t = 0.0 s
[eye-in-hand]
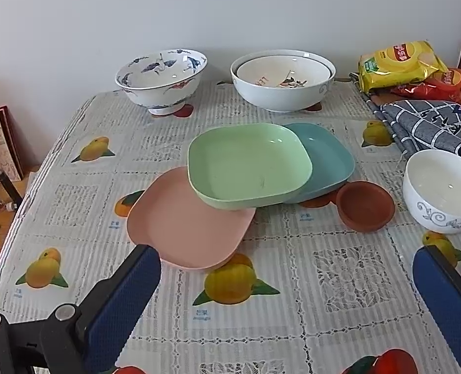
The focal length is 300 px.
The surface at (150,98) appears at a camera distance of 49.4 centimetres.
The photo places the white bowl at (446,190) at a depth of 33.0 centimetres.
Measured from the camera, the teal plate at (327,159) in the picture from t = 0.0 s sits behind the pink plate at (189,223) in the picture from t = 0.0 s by 5.7 centimetres.
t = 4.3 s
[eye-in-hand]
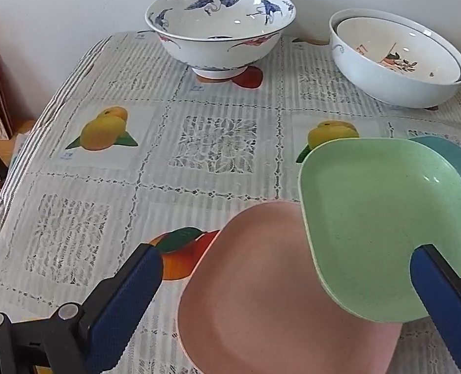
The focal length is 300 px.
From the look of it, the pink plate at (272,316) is 19.5 centimetres from the camera.
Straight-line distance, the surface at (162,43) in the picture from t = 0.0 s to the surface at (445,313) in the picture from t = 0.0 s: 66.7 centimetres.
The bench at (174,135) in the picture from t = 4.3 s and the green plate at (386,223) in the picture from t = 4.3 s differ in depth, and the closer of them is the green plate.
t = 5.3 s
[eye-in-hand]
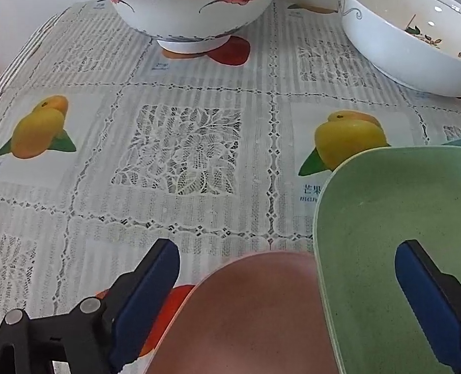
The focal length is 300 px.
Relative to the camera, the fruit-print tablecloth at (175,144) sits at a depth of 20.2 centimetres.
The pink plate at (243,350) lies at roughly 12.8 centimetres from the camera.
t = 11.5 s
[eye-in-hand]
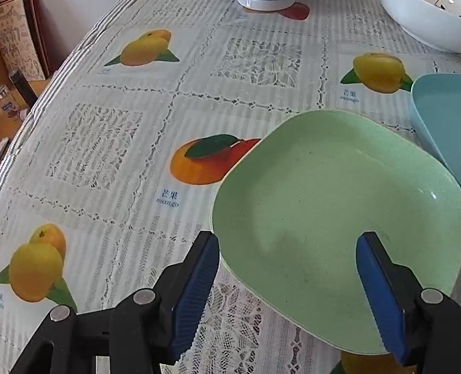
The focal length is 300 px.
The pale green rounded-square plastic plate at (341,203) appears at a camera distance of 18.0 centimetres.
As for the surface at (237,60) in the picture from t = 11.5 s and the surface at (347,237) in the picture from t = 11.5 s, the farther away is the surface at (237,60) in the picture from t = 11.5 s.
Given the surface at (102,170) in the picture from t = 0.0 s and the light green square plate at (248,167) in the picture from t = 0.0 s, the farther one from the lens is the surface at (102,170) in the picture from t = 0.0 s.
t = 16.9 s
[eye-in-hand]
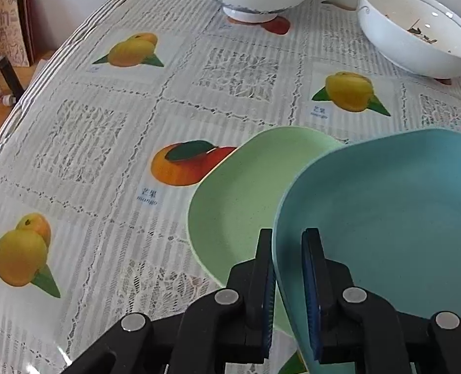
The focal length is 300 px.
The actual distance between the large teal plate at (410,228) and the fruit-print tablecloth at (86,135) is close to 26.2 centimetres.
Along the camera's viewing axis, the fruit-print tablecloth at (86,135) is 25.2 centimetres out.
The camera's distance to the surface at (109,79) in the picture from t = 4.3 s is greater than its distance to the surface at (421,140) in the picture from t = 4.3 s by 10.5 centimetres.
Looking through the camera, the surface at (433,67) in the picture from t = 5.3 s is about 18.1 centimetres away.
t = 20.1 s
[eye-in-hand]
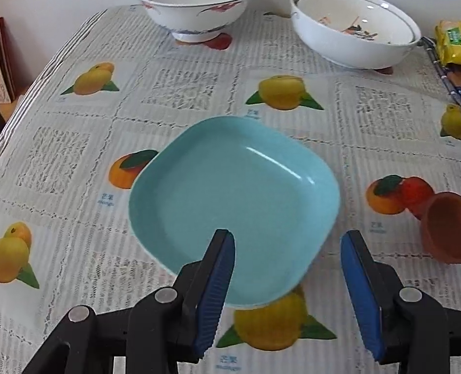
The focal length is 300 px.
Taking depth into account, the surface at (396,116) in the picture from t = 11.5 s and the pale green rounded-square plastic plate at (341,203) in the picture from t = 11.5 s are 11.3 centimetres apart.
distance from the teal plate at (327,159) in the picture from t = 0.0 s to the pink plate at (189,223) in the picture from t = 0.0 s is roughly 21.2 centimetres
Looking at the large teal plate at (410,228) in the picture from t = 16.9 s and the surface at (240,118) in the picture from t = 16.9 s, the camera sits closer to the large teal plate at (410,228) in the picture from t = 16.9 s.
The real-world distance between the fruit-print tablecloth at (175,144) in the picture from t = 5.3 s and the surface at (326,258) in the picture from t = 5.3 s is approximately 13.0 centimetres.
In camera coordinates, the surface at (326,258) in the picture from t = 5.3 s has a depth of 11.3 centimetres.
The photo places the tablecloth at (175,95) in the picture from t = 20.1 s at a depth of 33.4 centimetres.
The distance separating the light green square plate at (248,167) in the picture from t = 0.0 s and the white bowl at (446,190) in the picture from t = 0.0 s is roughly 26.9 centimetres.
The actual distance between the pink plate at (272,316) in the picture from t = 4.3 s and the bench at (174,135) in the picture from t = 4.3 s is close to 19.7 centimetres.
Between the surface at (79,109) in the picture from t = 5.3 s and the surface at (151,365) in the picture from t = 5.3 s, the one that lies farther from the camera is the surface at (79,109) in the picture from t = 5.3 s.
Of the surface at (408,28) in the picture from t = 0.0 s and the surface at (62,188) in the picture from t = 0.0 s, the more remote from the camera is the surface at (408,28) in the picture from t = 0.0 s.
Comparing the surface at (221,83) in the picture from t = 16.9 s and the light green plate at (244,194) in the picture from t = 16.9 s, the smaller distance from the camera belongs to the light green plate at (244,194) in the picture from t = 16.9 s.
